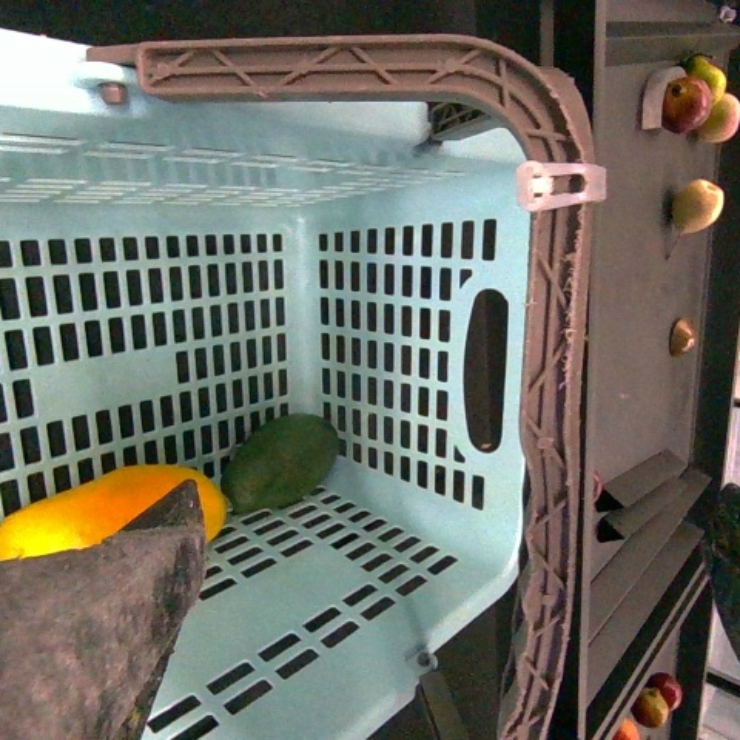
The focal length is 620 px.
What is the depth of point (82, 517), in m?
0.336
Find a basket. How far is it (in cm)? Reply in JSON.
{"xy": [404, 295], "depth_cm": 41.5}
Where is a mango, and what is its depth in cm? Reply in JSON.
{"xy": [96, 509], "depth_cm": 34.1}
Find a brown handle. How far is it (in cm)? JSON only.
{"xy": [552, 309], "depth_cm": 15.6}
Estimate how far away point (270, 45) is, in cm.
14.7
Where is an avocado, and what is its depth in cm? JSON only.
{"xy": [281, 458], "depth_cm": 42.9}
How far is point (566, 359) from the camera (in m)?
0.160
